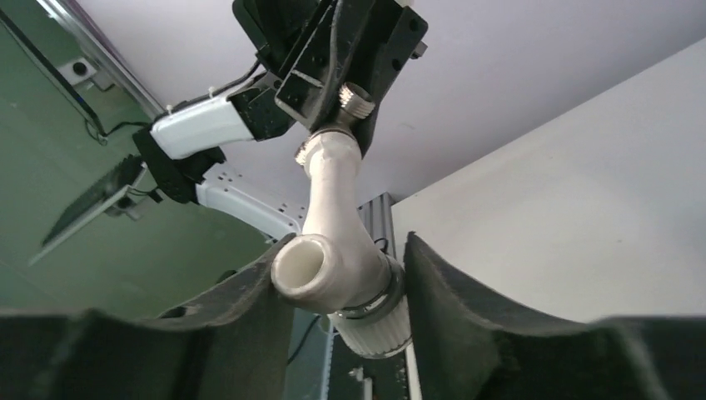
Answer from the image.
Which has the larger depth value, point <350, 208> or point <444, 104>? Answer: point <444, 104>
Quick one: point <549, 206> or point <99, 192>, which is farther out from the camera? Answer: point <99, 192>
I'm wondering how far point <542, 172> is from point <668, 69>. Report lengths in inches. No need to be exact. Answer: 11
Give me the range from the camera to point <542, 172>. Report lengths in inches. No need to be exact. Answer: 23
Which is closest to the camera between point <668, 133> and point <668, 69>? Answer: point <668, 133>
